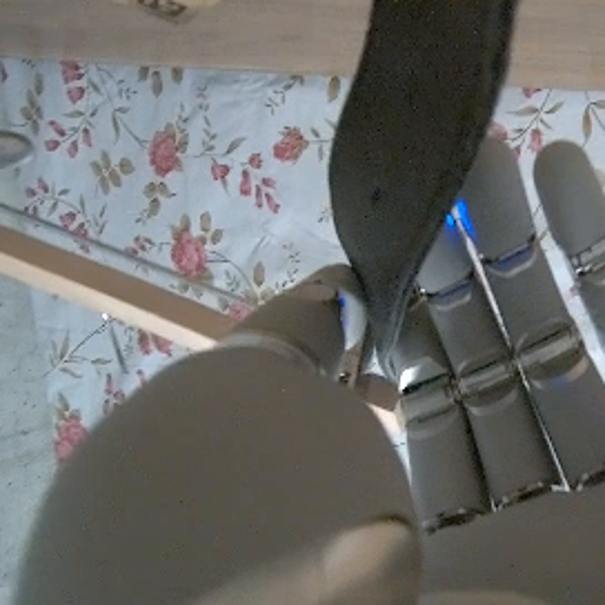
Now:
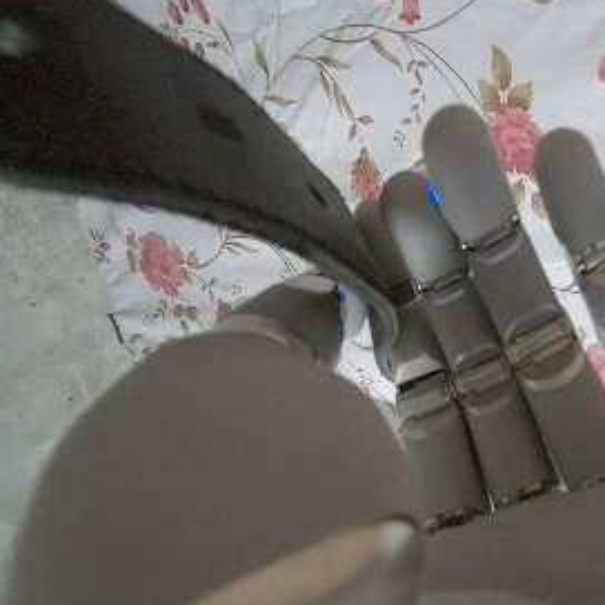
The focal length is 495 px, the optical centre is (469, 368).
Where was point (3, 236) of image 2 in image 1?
out of view
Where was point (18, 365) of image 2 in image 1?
out of view
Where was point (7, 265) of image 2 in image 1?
out of view
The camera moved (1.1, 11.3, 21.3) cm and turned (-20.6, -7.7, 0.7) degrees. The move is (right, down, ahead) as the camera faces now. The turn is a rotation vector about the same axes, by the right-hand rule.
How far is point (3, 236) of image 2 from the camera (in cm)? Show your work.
In image 1: out of view, so can't triangulate
Estimated depth ≈ 71.9 cm
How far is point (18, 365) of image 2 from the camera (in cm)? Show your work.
In image 1: out of view, so can't triangulate
Estimated depth ≈ 77.9 cm
